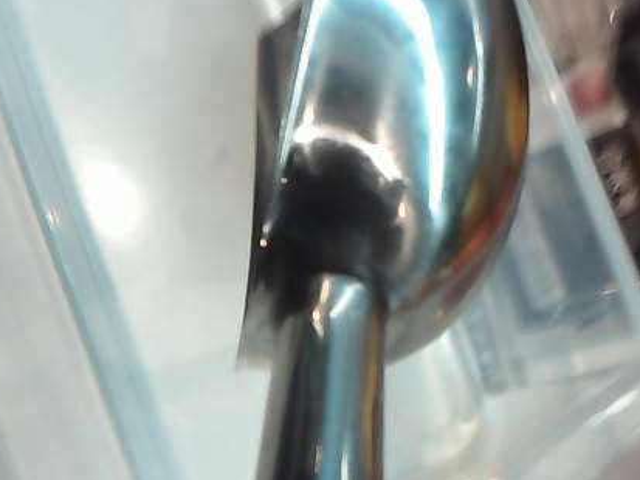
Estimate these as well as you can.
As the crow flies, the surface at column 28, row 163 to the metal ice scoop @ column 403, row 126 is 17.3 centimeters.
The range from the camera to the surface at column 552, row 254 is 24.8 centimeters.
Taking the metal ice scoop @ column 403, row 126 as the reference, the surface at column 45, row 120 is farther away by 13.8 centimeters.
A straight line from the surface at column 177, row 124 to the surface at column 192, row 381 would be 9.0 centimeters long.
